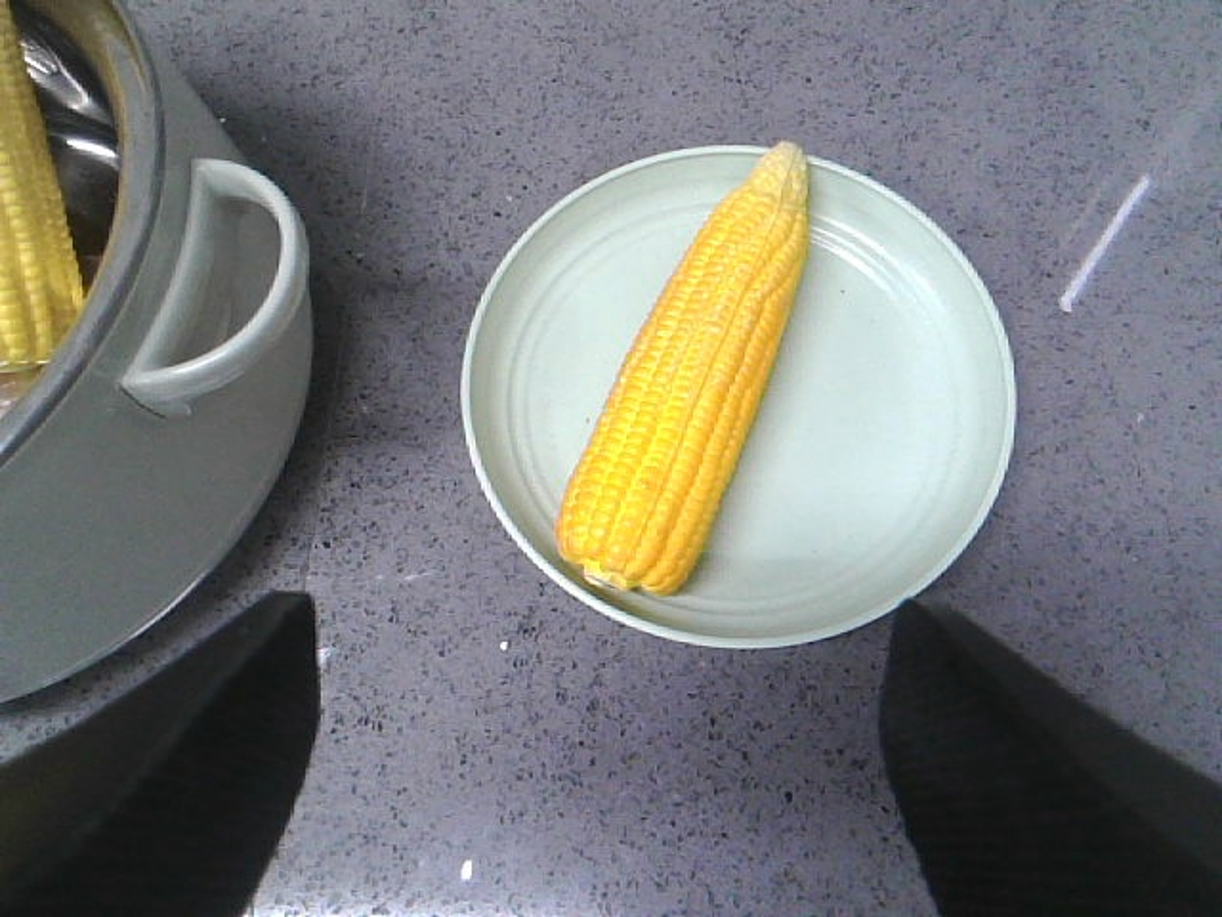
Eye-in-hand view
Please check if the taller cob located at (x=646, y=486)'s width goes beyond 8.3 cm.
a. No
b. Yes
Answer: a
